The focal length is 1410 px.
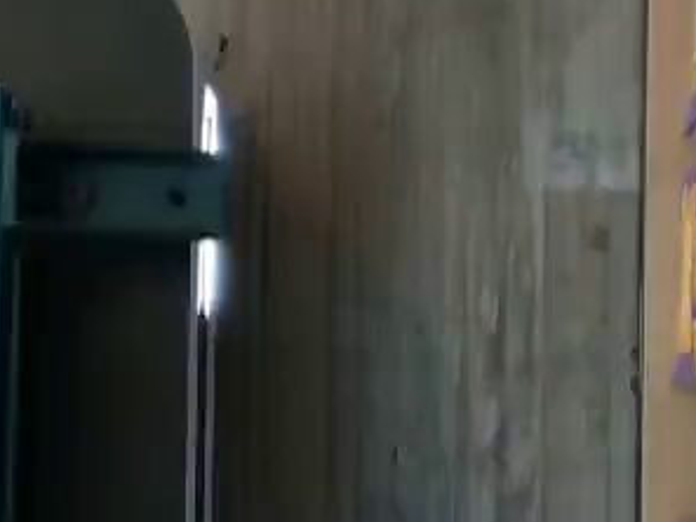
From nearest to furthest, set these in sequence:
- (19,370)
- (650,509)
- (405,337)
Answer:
1. (19,370)
2. (650,509)
3. (405,337)

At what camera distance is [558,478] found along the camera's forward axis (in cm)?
99.0

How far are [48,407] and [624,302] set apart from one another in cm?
46.5

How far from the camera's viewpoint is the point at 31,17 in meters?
0.715

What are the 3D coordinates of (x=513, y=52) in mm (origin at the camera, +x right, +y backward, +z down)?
(121, -1038, -151)

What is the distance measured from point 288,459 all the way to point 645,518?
257 mm

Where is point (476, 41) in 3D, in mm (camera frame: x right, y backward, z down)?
(94, -1041, -160)

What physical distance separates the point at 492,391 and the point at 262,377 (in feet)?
0.539

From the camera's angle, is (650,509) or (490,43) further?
(490,43)

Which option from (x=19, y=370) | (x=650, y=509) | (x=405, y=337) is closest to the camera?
(x=19, y=370)

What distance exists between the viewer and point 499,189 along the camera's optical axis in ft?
3.360

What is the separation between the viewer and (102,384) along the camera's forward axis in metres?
0.692

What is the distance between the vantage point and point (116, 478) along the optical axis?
0.686m

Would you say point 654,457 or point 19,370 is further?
point 654,457

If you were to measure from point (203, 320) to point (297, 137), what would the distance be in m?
0.344

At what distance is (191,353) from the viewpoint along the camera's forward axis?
2.286 ft

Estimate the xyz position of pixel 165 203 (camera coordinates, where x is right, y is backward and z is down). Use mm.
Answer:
(-84, -676, -26)

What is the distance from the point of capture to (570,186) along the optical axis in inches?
40.20

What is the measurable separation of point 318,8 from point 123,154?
40.2cm

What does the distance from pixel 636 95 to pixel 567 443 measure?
0.259 m

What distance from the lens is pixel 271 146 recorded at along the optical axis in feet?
3.410

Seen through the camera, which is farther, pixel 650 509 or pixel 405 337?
pixel 405 337

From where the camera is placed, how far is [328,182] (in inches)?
40.67
